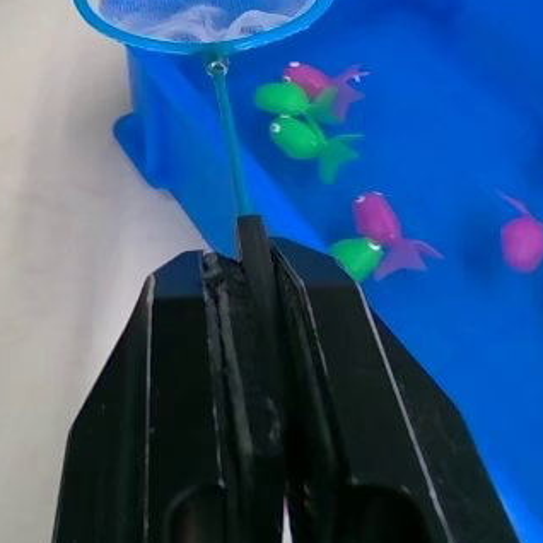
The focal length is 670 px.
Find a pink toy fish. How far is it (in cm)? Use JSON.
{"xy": [374, 216], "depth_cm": 25.7}
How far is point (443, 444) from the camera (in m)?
0.060
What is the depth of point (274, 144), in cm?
29.5
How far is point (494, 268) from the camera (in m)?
0.267
